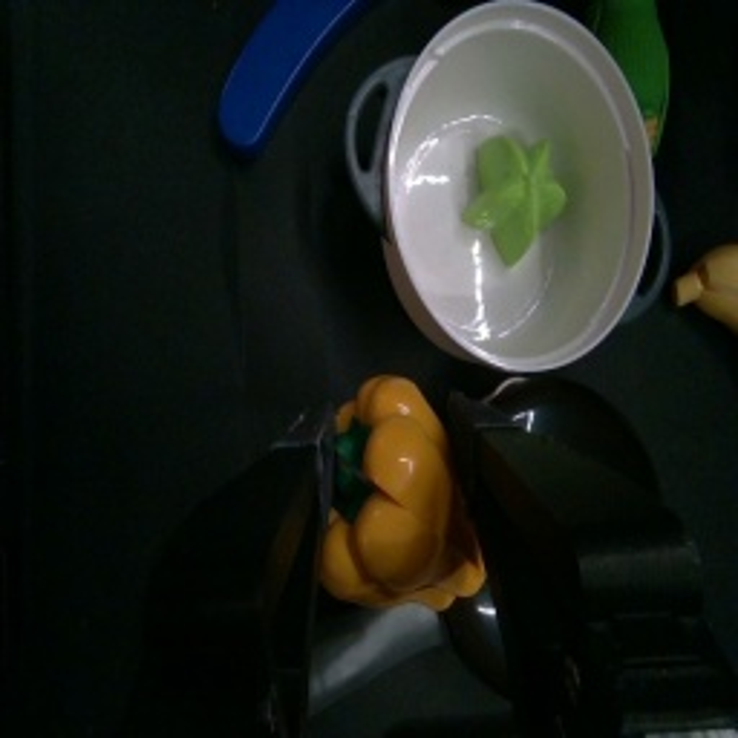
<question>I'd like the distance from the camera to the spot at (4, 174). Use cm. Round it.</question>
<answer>22 cm</answer>
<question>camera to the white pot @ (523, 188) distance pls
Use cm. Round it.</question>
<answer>23 cm</answer>
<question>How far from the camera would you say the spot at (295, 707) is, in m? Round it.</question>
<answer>0.10 m</answer>
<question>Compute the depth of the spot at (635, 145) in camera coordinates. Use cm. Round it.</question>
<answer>20 cm</answer>
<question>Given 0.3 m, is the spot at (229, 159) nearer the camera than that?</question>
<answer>yes</answer>
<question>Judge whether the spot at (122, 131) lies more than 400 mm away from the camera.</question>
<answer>no</answer>
